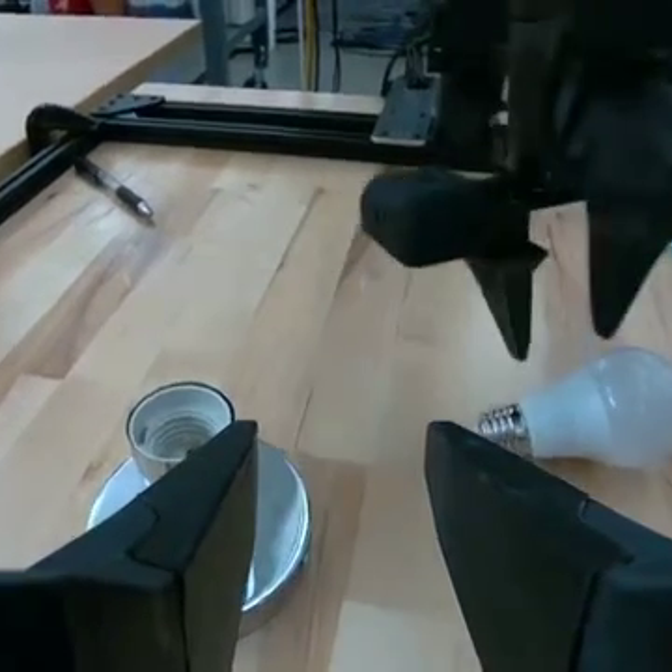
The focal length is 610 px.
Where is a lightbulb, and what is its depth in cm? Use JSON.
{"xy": [613, 417], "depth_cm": 26.7}
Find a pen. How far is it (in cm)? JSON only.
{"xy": [103, 180], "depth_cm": 53.9}
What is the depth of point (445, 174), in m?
0.259
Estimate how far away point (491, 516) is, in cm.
7.9
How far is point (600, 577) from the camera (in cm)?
5.7
